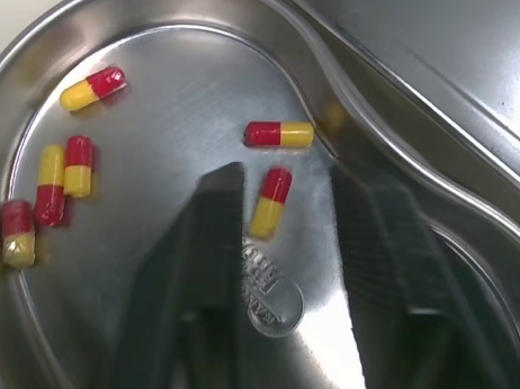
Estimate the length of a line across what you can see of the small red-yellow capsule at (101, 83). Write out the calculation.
Real size: about 2.0 cm
Edge pixels: (61, 104), (123, 73)
Size in the image = sqrt((123 - 61)^2 + (104 - 73)^2) = 69 px
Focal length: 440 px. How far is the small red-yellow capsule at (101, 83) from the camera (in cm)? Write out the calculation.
Distance = focal length * real size / size in the image = 440 * 2.0 / 69 = 12.8 cm
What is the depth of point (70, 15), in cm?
12.9
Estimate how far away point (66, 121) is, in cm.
13.4
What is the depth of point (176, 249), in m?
0.07
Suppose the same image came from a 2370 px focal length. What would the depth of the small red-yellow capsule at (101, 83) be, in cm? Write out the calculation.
Distance = focal length * real size / size in the image = 2370 * 2.0 / 69 = 68.7 cm
